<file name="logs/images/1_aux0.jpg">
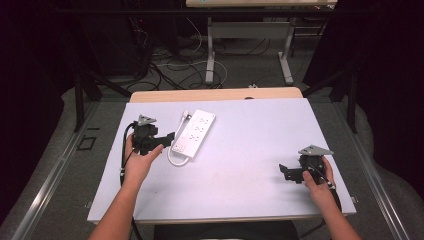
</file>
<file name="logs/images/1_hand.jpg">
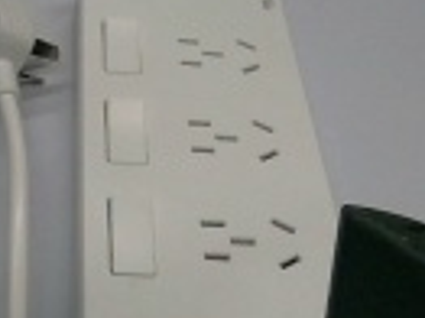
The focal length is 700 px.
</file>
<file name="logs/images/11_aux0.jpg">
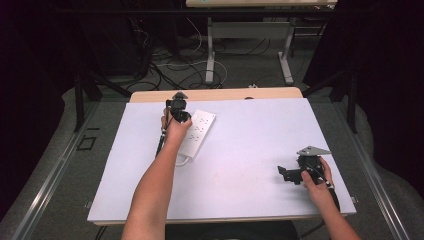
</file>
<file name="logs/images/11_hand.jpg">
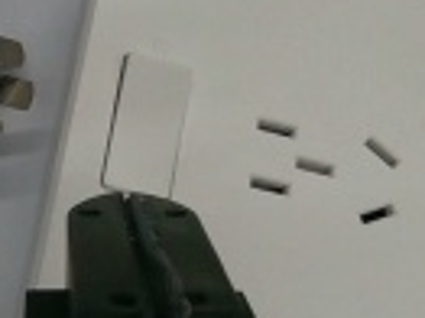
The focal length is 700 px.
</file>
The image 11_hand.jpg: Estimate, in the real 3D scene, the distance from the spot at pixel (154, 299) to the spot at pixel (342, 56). 94 mm
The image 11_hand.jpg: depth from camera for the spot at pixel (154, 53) 149 mm
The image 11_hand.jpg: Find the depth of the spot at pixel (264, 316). 136 mm
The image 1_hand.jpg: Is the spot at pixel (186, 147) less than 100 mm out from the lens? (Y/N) N
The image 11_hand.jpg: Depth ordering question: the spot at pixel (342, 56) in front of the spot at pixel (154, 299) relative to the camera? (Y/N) N
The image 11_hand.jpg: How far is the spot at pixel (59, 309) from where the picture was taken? 86 mm
